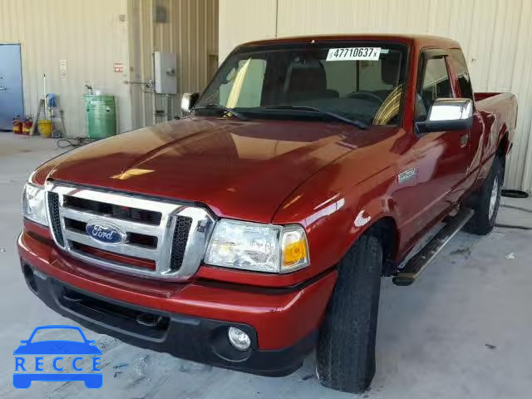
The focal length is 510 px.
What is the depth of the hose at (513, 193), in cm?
613.3
